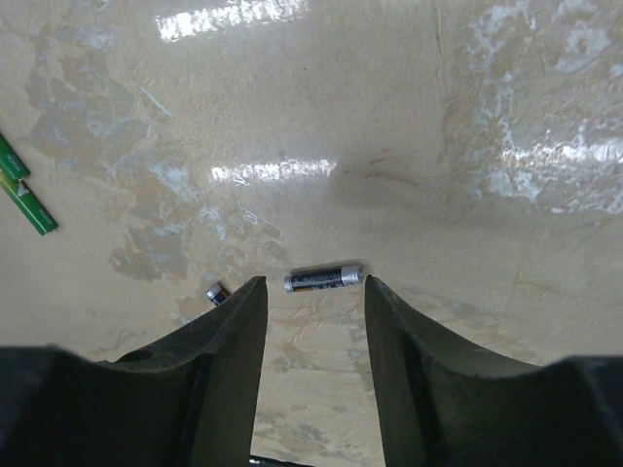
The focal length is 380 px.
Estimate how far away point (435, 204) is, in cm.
17.1
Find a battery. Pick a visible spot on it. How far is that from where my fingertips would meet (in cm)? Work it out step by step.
Where the fingertips would meet: at (315, 285), depth ≈ 14.9 cm
Battery: at (341, 276), depth ≈ 19.8 cm
Ahead = object depth - fingertip depth = 19.8 - 14.9 = 4.9 cm
Right of the fingertips ≈ 1.3 cm
Down from the fingertips ≈ 0.1 cm
Straight-line distance = √(ahead² + right² + down²) = √(4.9² + 1.3² + 0.1²) = 5.1 cm
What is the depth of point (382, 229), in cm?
18.4
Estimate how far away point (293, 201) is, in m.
0.190
